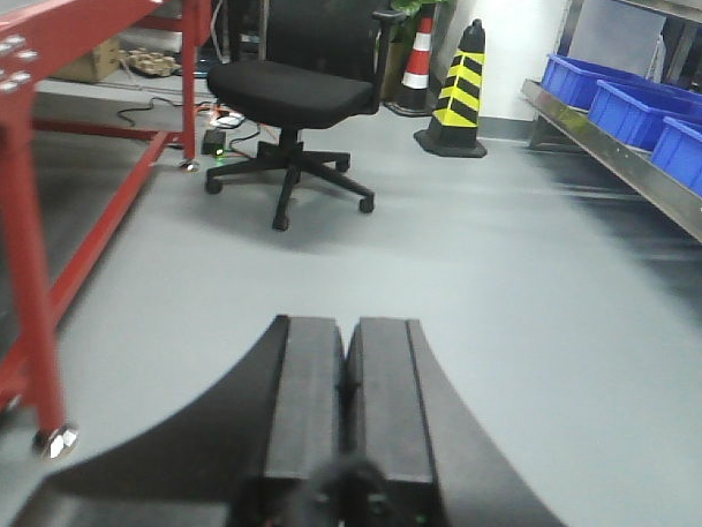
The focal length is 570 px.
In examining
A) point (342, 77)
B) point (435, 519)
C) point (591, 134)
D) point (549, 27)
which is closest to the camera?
point (435, 519)

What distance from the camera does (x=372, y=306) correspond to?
64.15 inches

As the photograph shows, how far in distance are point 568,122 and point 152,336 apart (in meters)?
1.927

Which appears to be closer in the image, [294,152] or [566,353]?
[566,353]

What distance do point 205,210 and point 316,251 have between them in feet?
1.482

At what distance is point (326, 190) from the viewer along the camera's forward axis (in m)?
2.219

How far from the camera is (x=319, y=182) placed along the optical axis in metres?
2.273

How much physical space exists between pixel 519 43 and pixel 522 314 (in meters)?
1.674

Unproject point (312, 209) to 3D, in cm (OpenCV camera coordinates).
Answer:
(-14.0, -20.0, 207.9)

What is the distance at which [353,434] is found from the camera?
9.0 centimetres

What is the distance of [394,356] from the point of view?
0.357ft

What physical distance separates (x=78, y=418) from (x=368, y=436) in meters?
1.258

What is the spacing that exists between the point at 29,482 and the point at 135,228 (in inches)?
36.47

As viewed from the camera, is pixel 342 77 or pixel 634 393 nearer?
pixel 634 393

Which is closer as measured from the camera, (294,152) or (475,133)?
(294,152)

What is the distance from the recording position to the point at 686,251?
7.105ft

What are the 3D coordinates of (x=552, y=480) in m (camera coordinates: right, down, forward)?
(0.415, 0.446, 1.219)

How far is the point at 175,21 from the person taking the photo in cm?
191.5

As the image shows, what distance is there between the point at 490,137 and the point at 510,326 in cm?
164.6

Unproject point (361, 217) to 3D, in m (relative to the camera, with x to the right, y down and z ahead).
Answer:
(0.038, -0.169, 2.068)

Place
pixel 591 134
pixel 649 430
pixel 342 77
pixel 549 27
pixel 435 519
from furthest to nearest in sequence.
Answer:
pixel 549 27 → pixel 591 134 → pixel 342 77 → pixel 649 430 → pixel 435 519

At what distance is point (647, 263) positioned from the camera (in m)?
2.052

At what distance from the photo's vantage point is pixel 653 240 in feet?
7.247
